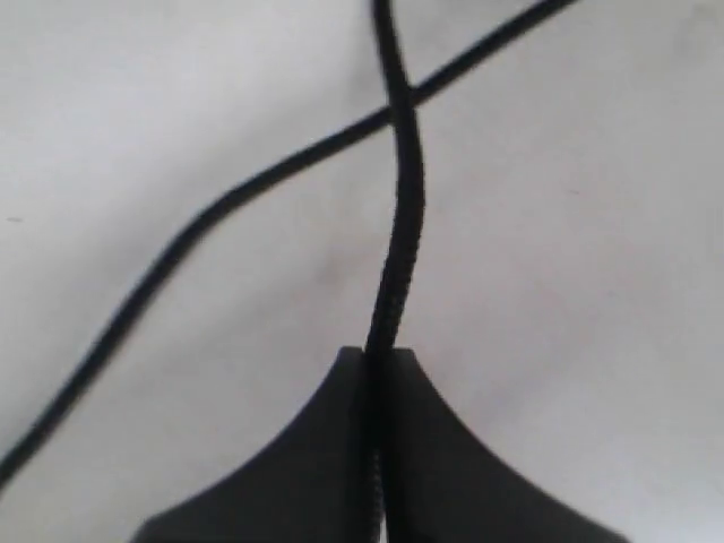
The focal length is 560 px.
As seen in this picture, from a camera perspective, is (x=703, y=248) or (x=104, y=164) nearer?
(x=104, y=164)

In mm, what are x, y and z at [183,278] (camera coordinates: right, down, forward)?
(-59, 10, 187)

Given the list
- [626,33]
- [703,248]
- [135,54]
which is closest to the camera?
[135,54]

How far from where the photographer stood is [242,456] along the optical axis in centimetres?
20.5

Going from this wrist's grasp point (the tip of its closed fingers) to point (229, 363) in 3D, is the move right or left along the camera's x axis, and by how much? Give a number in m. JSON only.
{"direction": "left", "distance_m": 0.048}

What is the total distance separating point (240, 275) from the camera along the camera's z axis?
0.191 m

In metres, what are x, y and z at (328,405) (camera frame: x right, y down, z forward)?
(-0.005, 0.025, 0.090)

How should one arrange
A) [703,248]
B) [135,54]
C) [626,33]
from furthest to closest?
[703,248], [626,33], [135,54]

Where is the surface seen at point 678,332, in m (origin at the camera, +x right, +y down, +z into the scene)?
(0.130, 0.034, 0.230)

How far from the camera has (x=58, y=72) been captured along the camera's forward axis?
16.8 centimetres

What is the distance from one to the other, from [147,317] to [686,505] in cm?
24.5

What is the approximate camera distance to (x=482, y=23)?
18.8cm

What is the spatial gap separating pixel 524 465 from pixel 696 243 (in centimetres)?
11.2

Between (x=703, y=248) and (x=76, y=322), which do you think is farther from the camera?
(x=703, y=248)

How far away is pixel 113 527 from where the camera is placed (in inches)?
7.93

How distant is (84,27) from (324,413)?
144mm

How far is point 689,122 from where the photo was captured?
0.689 ft

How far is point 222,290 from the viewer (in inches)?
7.50

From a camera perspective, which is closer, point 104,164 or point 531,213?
point 104,164

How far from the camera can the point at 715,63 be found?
0.207 meters

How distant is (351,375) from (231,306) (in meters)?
0.100

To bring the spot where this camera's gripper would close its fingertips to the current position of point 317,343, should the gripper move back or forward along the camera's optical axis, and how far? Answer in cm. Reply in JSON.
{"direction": "forward", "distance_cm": 8.1}

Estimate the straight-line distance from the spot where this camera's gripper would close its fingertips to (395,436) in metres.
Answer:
0.034

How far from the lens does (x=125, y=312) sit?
0.611 feet

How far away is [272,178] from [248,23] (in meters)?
0.048

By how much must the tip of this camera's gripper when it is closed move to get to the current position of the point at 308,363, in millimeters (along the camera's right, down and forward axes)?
(-21, 8, 82)

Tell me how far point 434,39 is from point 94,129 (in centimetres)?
11.2
